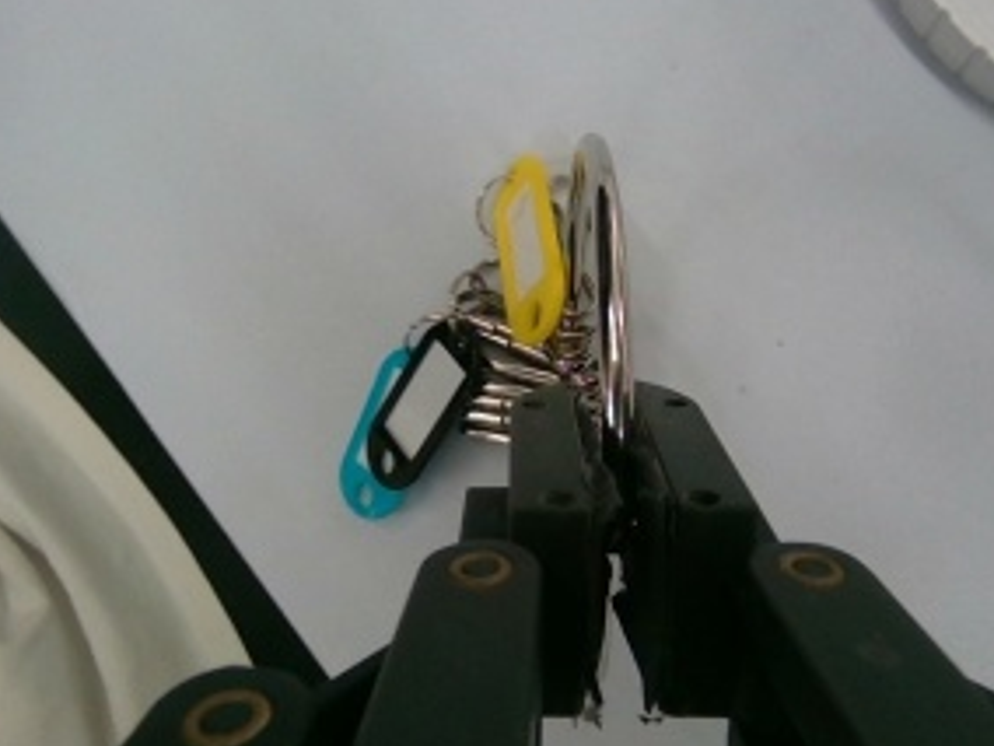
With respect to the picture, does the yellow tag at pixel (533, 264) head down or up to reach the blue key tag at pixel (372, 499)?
Down.
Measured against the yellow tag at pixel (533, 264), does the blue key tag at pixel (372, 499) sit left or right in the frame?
Left.
